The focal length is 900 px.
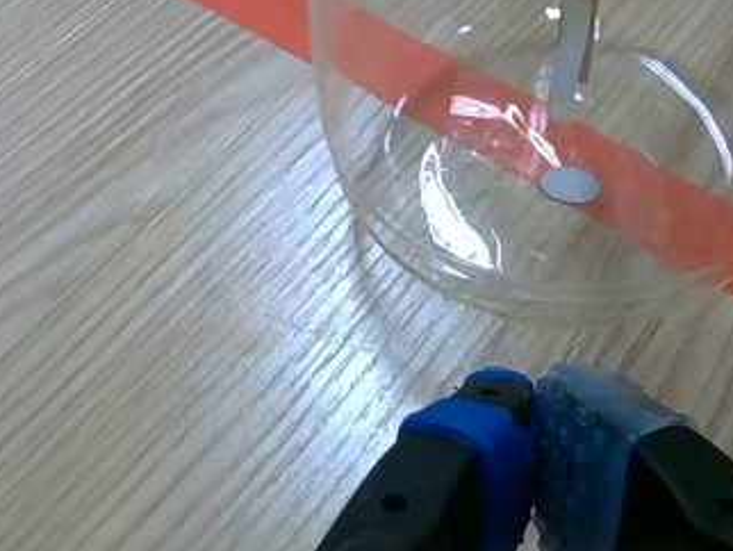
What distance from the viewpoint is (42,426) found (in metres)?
0.169

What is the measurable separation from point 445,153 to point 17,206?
0.298ft

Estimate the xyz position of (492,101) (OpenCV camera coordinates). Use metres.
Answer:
(0.028, -0.038, 0.202)

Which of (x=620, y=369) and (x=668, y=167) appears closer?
(x=620, y=369)

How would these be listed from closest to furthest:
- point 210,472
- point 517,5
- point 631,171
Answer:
point 210,472 → point 631,171 → point 517,5

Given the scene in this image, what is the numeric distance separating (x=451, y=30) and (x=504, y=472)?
11.9cm

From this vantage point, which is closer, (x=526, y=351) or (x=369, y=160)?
(x=526, y=351)

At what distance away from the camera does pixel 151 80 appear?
216 mm

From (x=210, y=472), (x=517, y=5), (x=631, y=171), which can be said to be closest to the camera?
(x=210, y=472)

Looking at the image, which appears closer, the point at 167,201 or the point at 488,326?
the point at 488,326

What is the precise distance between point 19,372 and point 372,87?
3.77 inches

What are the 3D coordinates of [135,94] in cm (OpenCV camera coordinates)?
(-5.1, -4.0, 21.4)

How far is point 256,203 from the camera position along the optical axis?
19.3 centimetres

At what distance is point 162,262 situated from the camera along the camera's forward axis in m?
0.187

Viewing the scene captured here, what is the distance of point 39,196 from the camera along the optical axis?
0.200 meters

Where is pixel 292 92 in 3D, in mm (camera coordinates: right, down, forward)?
(-16, -41, 210)

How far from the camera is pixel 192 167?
0.201m

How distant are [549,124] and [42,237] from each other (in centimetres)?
10.9

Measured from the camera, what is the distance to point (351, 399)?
16.6 cm

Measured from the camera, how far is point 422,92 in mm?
205

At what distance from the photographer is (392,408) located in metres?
0.164

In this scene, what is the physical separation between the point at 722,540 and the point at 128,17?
188 mm

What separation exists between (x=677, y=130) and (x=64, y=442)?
140 millimetres
